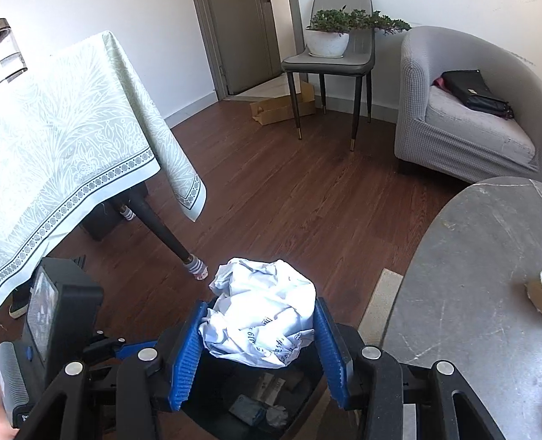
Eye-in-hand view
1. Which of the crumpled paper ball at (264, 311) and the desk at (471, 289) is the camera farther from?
the desk
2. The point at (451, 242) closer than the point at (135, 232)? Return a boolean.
true
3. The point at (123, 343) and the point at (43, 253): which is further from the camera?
the point at (43, 253)
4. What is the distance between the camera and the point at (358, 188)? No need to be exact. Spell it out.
forty inches
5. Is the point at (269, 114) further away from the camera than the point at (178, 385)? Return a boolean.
true
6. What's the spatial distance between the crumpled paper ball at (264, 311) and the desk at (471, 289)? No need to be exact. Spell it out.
five inches
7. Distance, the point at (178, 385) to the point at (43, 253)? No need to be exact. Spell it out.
seventeen inches
